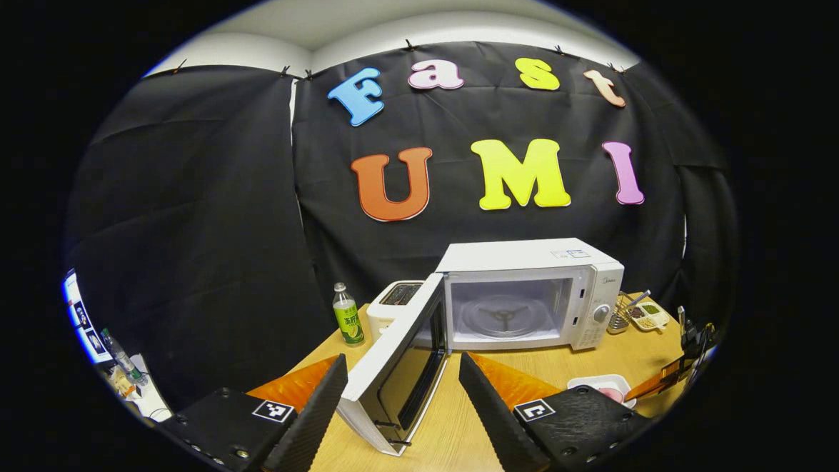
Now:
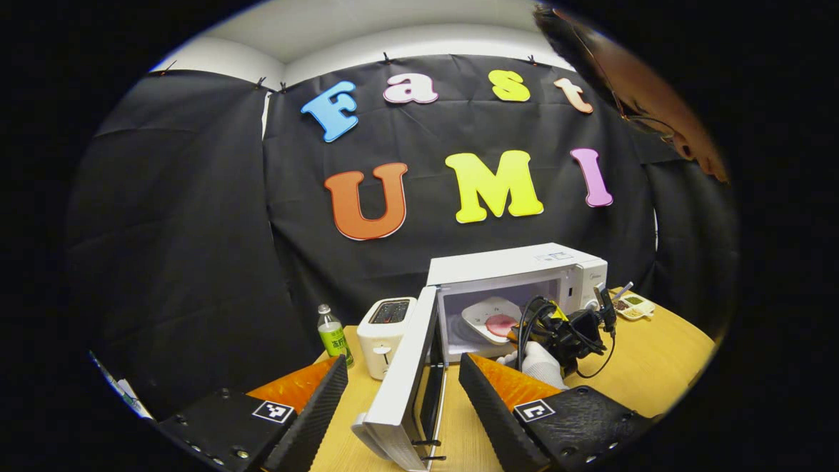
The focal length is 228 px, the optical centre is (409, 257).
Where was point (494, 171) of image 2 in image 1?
[521, 159]
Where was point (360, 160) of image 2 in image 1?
[386, 143]
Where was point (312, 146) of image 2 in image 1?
[339, 129]
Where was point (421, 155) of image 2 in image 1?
[446, 140]
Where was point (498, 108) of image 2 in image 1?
[526, 96]
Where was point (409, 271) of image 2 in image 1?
[430, 254]
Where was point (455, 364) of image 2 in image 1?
[457, 356]
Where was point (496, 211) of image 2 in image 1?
[521, 199]
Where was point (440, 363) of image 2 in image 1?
[441, 349]
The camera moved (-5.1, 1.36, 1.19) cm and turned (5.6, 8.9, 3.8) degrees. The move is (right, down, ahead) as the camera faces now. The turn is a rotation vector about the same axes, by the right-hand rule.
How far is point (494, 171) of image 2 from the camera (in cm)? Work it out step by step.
In image 1: (521, 159)
Lens distortion: too large to triangulate
Depth by eye ≈ 75.8 cm
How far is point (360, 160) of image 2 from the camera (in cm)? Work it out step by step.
In image 1: (386, 143)
Lens distortion: too large to triangulate
Depth by eye ≈ 76.4 cm
